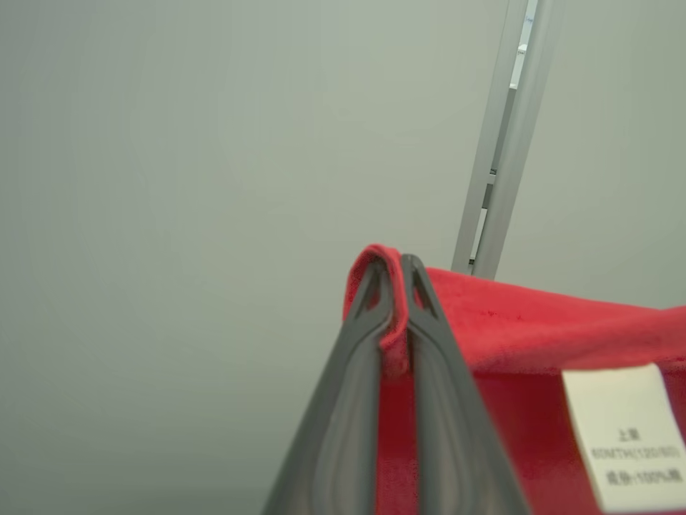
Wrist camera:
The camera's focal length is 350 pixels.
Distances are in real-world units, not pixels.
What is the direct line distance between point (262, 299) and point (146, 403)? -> 0.259 metres
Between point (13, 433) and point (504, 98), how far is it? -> 0.864 metres
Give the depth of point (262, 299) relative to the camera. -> 0.502 metres
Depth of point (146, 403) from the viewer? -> 0.566 metres
